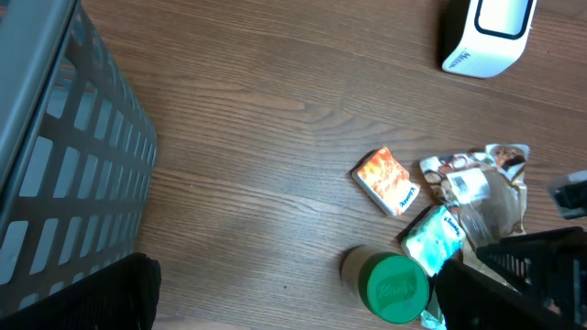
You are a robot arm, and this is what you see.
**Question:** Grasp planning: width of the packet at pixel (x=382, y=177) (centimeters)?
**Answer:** 7.6

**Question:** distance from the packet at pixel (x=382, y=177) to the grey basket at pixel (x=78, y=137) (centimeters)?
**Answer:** 30.6

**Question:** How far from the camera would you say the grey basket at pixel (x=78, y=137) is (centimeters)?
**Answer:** 15.5

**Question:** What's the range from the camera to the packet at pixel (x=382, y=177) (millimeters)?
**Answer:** 365

